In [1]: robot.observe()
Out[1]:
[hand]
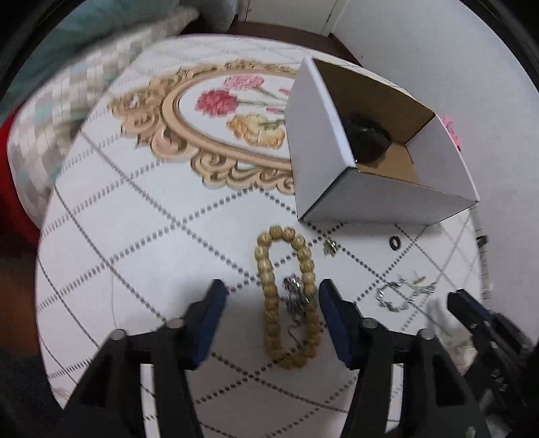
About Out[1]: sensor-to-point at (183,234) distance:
5.2 inches.
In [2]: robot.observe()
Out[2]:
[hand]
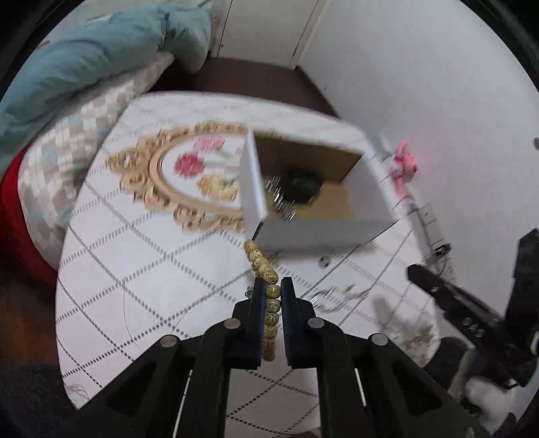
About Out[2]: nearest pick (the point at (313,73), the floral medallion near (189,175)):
The floral medallion near (189,175).
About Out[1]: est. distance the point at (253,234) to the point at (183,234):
1.9 inches.
